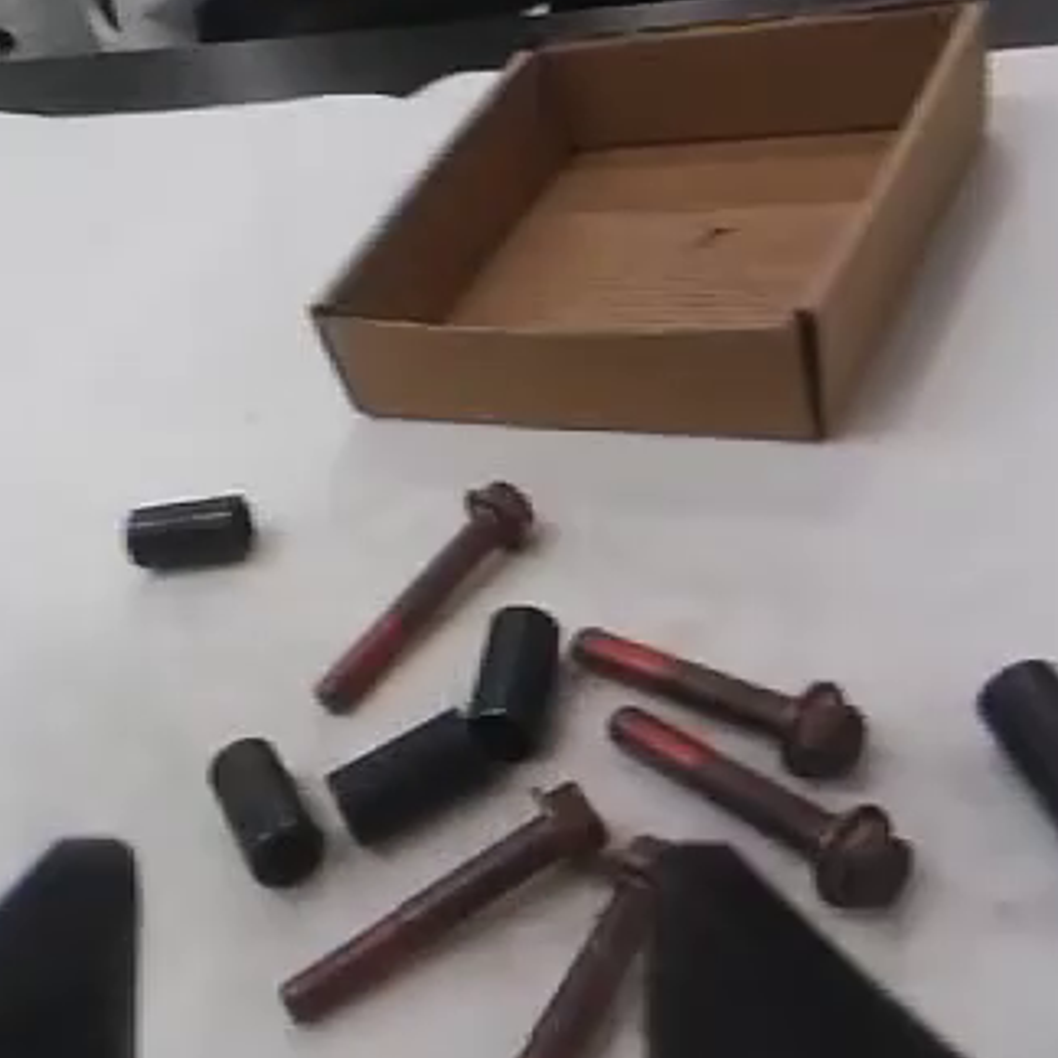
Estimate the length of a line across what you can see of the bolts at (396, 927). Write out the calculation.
Actual span ≈ 7.4 cm
Endpoints: (282, 997), (592, 809)
Span in pixels = √((592 - 282)² + (997 - 809)²) = 363 px
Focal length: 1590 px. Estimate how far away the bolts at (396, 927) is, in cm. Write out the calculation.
Distance from the camera = focal length × actual span / span in pixels = 1590 × 7.4 / 363 = 32.4 cm
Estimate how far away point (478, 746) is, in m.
0.355
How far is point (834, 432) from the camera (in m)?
0.410
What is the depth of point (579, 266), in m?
0.509
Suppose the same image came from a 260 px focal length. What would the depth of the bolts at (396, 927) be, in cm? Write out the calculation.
Distance from the camera = focal length × actual span / span in pixels = 260 × 7.4 / 363 = 5.3 cm
